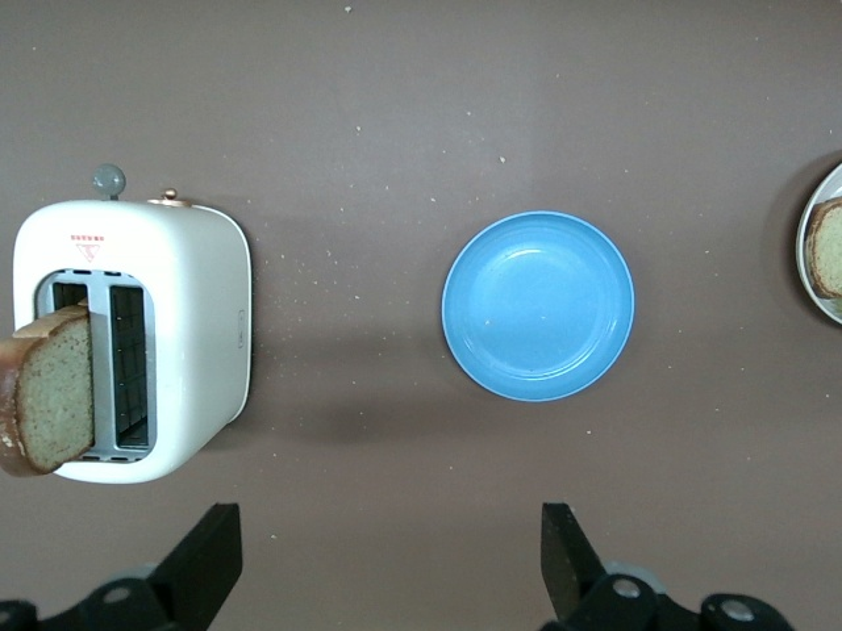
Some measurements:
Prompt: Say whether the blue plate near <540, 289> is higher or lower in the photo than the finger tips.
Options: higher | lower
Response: higher

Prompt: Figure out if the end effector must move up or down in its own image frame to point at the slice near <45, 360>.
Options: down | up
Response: up

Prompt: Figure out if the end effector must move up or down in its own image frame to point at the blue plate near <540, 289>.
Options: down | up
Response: up

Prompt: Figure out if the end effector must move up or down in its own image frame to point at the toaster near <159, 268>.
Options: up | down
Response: up

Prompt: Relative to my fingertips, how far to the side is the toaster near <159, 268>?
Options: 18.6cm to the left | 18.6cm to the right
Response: 18.6cm to the left

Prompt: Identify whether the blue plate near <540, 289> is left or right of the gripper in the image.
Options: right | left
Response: right

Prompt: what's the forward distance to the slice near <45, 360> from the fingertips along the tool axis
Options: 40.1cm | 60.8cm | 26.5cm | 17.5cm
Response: 17.5cm

